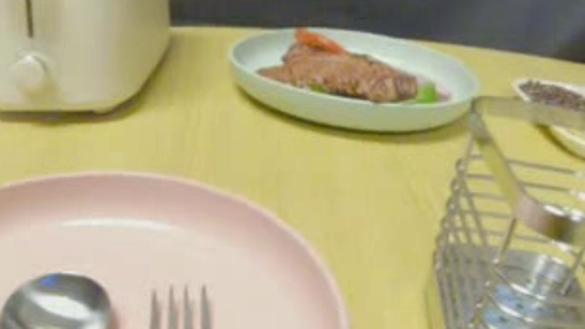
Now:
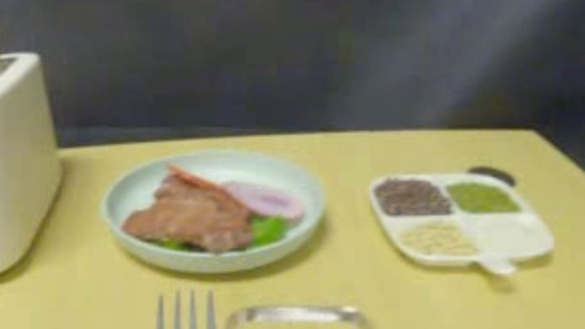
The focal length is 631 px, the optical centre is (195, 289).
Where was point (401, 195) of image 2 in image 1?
[547, 94]
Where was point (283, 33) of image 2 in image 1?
out of view
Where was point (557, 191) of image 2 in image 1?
out of view
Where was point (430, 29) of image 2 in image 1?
out of view
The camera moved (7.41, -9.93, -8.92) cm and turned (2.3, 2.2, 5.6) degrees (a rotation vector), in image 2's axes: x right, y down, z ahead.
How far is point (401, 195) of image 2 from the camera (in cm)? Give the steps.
Same point in image 1: (547, 94)
Lens distortion: too large to triangulate
Estimated depth ~ 58.6 cm
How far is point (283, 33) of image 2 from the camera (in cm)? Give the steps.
Same point in image 1: out of view, so can't triangulate
Estimated depth ~ 73.7 cm
